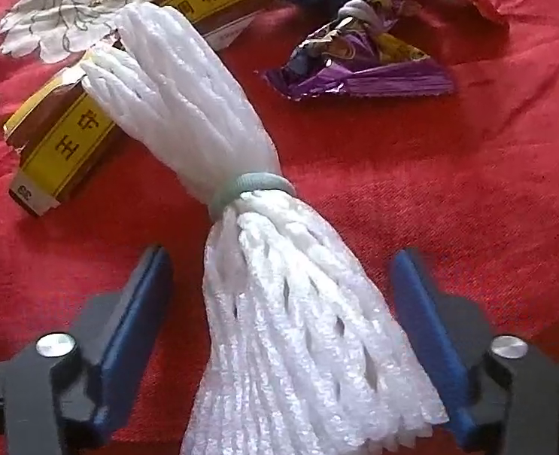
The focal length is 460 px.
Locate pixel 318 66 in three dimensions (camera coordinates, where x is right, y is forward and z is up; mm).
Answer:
(13, 144, 52)

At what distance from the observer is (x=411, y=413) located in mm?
69

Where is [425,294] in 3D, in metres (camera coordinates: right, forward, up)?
(0.031, 0.095, -0.015)

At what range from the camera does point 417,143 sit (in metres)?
0.14

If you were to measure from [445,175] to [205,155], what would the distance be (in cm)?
7.0

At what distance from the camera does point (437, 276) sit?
118 millimetres

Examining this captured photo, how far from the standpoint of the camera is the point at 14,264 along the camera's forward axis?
13.3 cm

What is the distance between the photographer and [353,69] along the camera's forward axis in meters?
0.14

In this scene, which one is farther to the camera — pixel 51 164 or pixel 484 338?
pixel 51 164

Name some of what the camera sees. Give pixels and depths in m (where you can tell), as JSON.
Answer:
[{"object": "foam net", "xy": [287, 325]}, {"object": "red cloth", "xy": [550, 129], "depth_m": 0.131}]

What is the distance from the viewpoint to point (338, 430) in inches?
2.64

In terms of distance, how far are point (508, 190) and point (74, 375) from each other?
0.396ft

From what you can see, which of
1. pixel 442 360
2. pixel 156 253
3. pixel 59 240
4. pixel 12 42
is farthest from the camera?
pixel 12 42

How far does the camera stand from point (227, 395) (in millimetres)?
87

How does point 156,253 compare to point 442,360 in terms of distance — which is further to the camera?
point 156,253

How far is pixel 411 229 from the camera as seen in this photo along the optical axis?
0.12m

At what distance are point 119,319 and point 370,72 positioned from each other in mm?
104

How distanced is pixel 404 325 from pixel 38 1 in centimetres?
24.2
